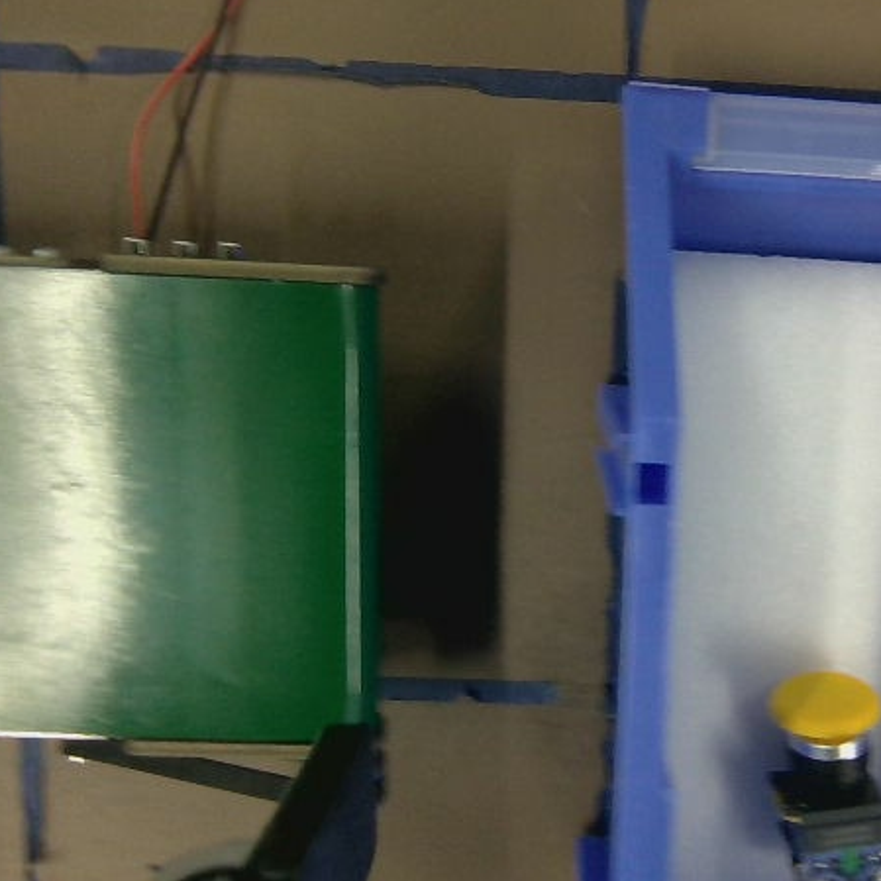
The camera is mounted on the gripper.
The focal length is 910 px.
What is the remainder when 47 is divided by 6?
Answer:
The remainder is 5, since 6 times 7 is 42.
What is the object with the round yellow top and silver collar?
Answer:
A push button
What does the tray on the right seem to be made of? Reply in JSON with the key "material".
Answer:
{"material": "plastic"}
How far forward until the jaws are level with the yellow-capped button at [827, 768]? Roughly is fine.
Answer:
~15 centimetres.
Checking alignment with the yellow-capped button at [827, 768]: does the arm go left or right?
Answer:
Right.
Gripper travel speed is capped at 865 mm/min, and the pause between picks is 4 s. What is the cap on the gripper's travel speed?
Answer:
The gripper's travel speed is capped at 865 mm/min.
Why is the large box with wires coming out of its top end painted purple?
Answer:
The box with the wires is green, not purple.
